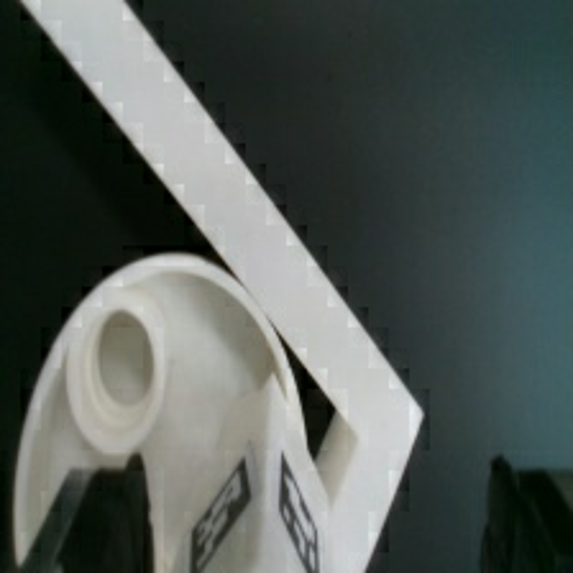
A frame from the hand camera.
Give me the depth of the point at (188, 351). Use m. Around 0.163 m.
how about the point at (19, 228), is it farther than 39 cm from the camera Nope
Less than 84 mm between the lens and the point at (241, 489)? Nope
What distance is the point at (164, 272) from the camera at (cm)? Close to 14.3 cm.
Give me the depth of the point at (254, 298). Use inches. Roughly 5.8 in.
